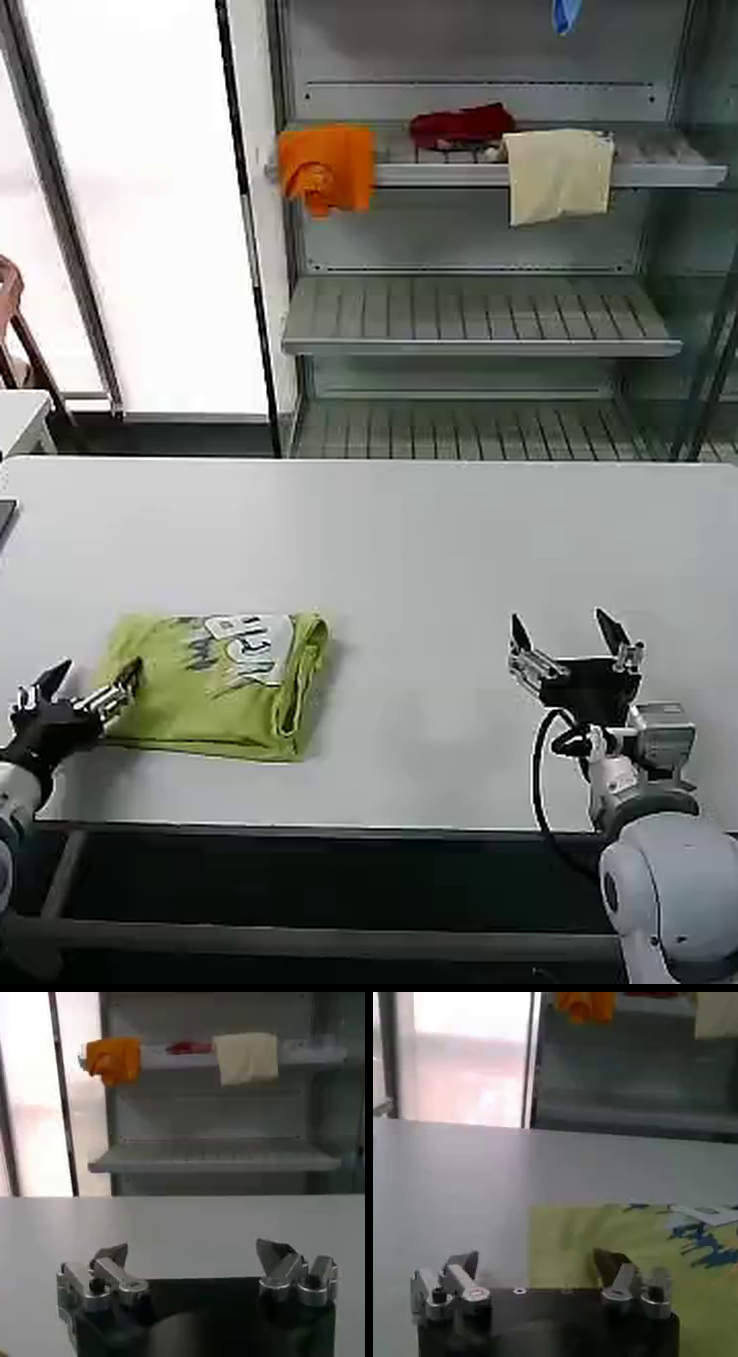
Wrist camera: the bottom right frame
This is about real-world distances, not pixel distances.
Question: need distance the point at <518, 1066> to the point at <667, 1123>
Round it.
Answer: 0.8 m

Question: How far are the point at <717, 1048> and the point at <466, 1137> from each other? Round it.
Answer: 1.4 m

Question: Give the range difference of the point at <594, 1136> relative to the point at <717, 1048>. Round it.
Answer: -0.9 m

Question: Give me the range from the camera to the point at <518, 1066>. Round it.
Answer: 1.6 m

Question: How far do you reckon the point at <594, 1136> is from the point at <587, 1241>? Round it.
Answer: 0.4 m

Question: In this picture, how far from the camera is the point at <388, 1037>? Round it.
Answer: 1.5 m

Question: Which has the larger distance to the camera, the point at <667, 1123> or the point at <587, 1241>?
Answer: The point at <667, 1123>

